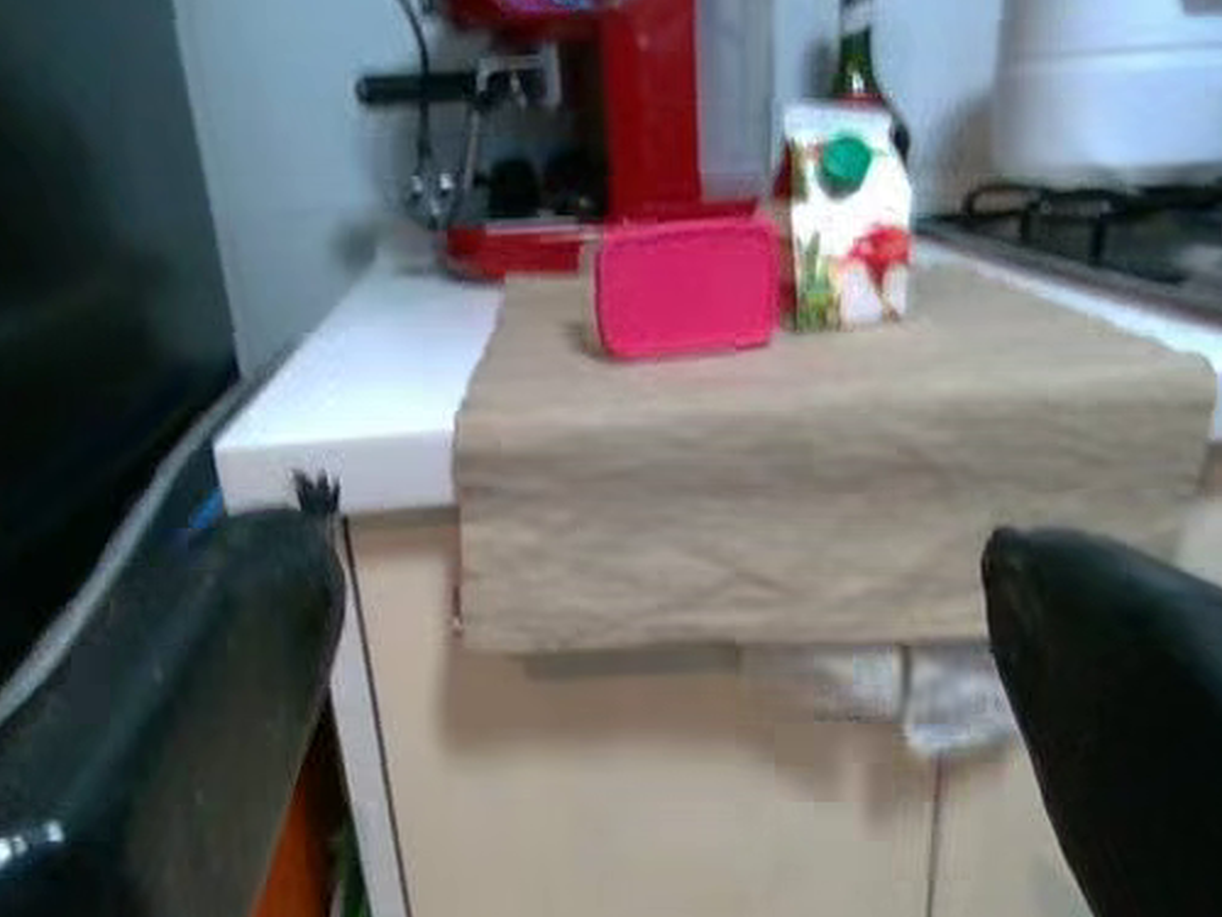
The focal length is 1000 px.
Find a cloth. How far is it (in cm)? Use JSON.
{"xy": [793, 492], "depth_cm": 43.1}
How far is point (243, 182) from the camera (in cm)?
87.4
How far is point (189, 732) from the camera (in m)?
0.067
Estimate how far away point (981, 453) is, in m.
0.435
